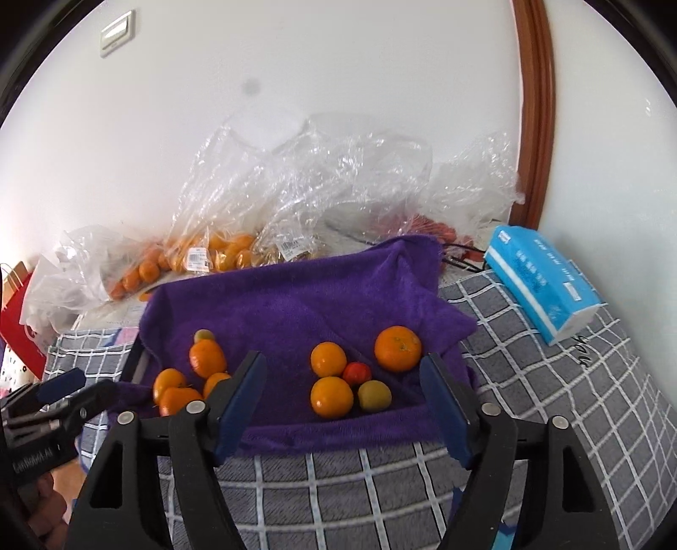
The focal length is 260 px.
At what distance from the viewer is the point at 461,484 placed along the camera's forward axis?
13.9 centimetres

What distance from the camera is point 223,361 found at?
219 millimetres

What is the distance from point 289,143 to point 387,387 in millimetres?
370

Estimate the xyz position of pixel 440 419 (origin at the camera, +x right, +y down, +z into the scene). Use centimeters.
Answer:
(3.5, 4.8, 8.1)

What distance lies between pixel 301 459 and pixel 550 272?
30.4cm

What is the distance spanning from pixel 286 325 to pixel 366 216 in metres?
0.17

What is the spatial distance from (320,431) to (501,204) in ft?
1.44

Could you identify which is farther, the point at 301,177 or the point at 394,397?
the point at 301,177

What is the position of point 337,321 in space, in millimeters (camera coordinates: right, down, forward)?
(-7, 36, 277)

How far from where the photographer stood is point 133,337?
0.886ft

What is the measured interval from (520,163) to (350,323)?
1.647ft

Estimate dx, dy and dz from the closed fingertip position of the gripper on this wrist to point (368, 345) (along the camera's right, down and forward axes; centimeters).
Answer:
(2.3, 1.9, 12.0)

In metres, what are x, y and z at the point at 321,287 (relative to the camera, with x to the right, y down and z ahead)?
(-0.027, -0.001, 0.318)

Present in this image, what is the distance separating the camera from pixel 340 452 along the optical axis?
0.571ft

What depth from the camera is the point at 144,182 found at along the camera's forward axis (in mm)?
356

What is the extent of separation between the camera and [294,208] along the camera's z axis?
0.33m

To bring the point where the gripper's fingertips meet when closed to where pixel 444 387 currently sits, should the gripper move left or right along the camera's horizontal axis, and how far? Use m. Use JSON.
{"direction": "right", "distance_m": 0.034}

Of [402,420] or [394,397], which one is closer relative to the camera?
[402,420]

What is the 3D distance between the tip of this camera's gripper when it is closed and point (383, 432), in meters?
0.08

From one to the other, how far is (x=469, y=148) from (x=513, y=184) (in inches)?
3.82

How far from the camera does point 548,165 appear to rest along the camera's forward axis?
1.208 feet

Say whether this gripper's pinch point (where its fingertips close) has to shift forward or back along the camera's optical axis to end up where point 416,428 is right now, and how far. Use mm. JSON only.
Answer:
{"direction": "forward", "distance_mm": 36}

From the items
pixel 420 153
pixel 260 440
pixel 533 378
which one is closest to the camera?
pixel 260 440

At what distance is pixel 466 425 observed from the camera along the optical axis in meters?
0.06

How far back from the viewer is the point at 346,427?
0.526 ft

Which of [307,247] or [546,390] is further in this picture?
[307,247]

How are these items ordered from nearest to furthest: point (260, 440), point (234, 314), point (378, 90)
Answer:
point (260, 440) < point (234, 314) < point (378, 90)
